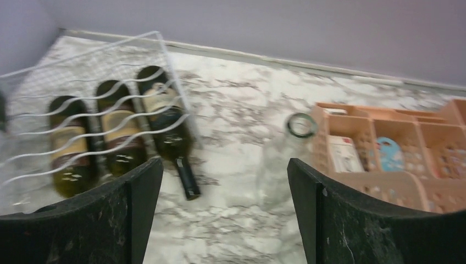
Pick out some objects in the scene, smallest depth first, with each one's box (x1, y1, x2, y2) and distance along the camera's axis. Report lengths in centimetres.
1. clear plastic bottle: [256, 113, 317, 211], 27.4 cm
2. dark glass wine bottle: [49, 96, 98, 197], 40.6 cm
3. dark glass wine bottle: [96, 80, 148, 177], 42.1 cm
4. dark glass wine bottle: [136, 66, 201, 200], 43.2 cm
5. white box: [329, 136, 364, 173], 43.7 cm
6. orange plastic organizer: [311, 100, 466, 213], 47.4 cm
7. white wire rack: [0, 31, 202, 215], 57.9 cm

